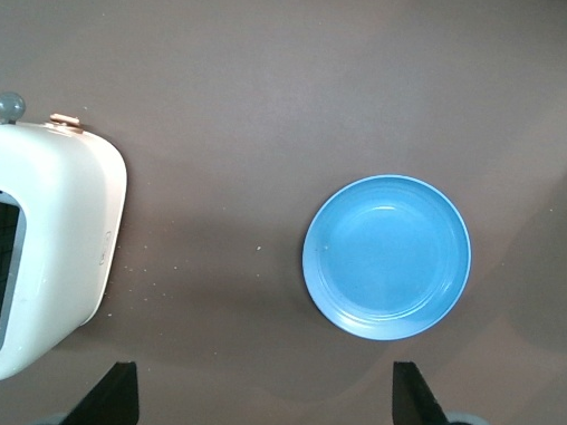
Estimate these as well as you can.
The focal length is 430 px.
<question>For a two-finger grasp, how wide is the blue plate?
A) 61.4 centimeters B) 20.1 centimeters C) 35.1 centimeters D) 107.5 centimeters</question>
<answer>B</answer>
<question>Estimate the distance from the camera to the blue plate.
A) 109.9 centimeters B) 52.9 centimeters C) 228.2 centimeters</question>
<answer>B</answer>
